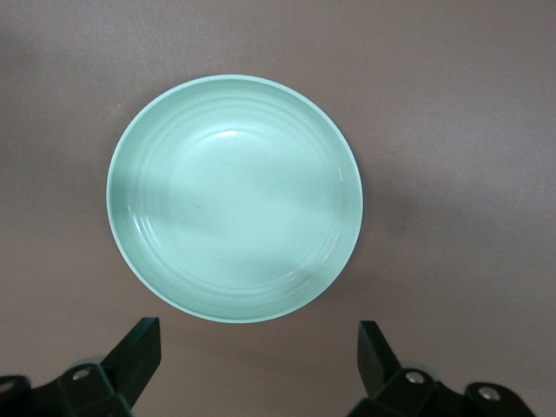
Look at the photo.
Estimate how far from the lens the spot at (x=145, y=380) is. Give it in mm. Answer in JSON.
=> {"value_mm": 135}
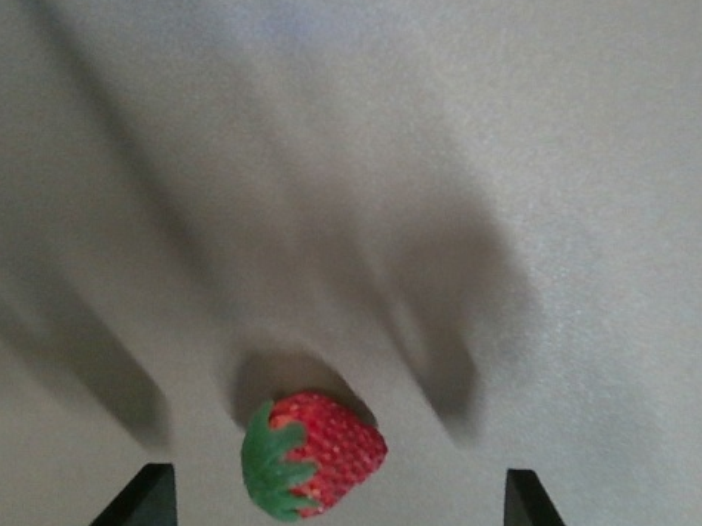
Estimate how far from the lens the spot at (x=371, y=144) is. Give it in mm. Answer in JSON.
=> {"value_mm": 133}
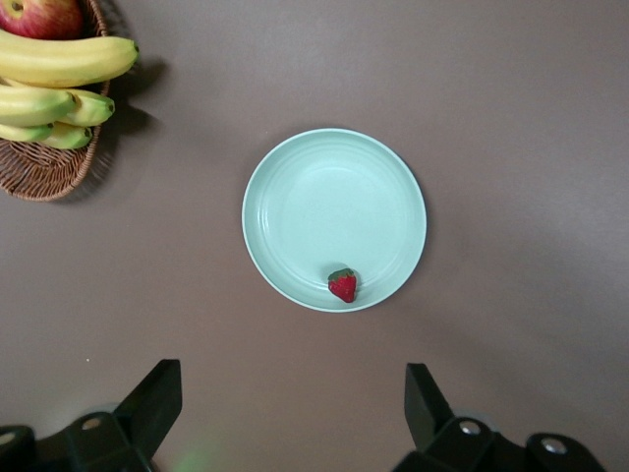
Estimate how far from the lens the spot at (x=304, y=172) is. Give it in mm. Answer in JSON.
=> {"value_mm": 418}
